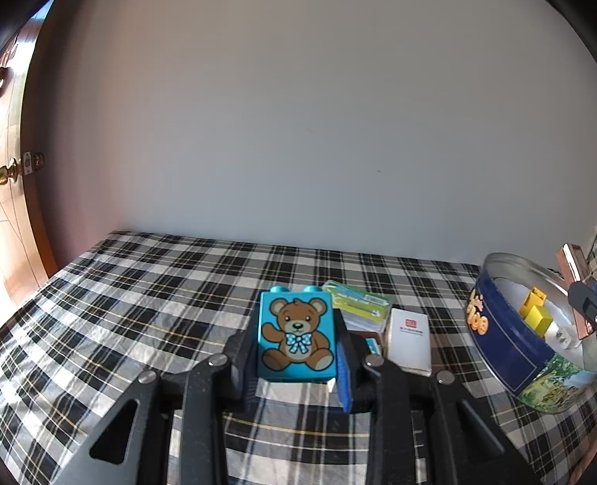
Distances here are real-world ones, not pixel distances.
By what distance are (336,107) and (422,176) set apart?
171mm

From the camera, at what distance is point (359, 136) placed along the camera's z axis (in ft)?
1.057

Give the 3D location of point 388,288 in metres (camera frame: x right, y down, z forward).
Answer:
(0.120, 0.060, 0.297)

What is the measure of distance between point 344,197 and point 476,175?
245mm

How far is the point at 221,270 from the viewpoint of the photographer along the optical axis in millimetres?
312

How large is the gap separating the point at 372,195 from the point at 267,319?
30.7 cm

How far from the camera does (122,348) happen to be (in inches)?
6.56

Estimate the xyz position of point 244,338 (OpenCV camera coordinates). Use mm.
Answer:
(-22, 38, 87)

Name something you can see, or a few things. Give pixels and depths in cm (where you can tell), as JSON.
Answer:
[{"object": "brass knob", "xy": [9, 173]}, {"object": "copper box", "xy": [574, 262]}, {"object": "tin", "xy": [510, 355]}, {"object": "checked bedspread", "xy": [128, 309], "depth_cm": 21.7}]

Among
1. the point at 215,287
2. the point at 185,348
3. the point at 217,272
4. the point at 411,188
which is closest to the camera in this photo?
the point at 185,348

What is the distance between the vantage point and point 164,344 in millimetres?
184

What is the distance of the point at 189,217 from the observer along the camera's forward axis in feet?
1.290

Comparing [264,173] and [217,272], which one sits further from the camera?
[264,173]

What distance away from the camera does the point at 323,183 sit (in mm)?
355

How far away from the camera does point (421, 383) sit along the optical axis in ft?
0.210

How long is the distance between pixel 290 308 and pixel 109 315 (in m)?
0.242

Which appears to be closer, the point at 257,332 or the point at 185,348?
the point at 257,332

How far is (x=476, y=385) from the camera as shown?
0.487 feet
